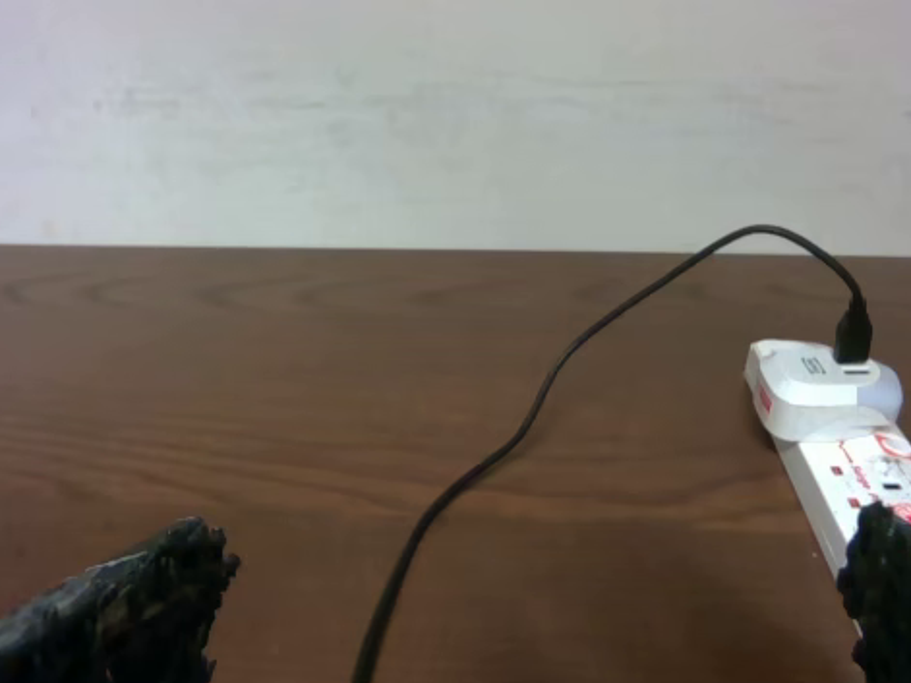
Question: Looking at the gripper, is the black plug off to its left or its right? Answer in a sentence.
Answer: The lateral correction needed for the black plug is to the right.

Question: How much further along its pointing direction must the tool tip go to reach the level of the black plug? Answer in a sentence.
Answer: Measured along the approach axis, the fingertips are short of the black plug by 23.2 centimeters.

